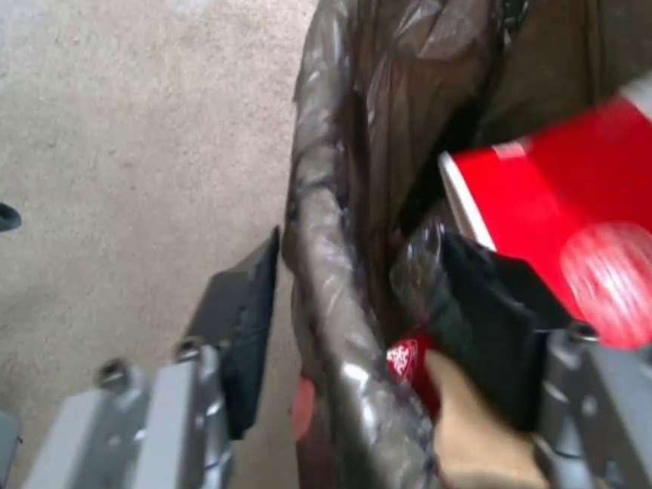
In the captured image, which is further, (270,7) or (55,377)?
(270,7)

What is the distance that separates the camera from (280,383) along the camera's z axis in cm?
36.6

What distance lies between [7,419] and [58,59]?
334mm

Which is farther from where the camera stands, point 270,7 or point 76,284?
point 270,7

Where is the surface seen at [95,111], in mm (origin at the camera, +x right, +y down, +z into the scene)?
(-275, -120, 442)

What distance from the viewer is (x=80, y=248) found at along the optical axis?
0.384 meters

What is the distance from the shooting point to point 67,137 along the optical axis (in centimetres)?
42.8

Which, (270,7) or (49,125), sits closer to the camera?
(49,125)

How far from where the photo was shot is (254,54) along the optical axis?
0.480 meters

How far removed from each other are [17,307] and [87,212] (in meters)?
0.093

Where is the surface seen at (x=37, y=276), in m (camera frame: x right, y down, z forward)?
(-0.291, 0.025, 0.372)

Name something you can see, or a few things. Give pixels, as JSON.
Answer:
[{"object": "crushed red-and-white cup", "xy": [595, 224]}]

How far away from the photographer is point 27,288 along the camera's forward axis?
36.8 centimetres

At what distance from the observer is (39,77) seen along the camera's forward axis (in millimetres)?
457

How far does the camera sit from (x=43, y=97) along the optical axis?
447mm

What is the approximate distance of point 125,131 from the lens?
433mm

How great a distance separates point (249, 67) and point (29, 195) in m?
0.270

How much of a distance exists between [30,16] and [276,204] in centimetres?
39.9
